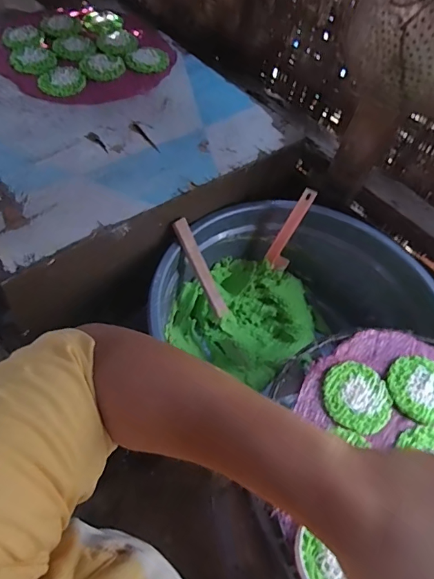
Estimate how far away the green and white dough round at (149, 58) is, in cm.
78.6
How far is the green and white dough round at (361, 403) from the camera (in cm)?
49.6
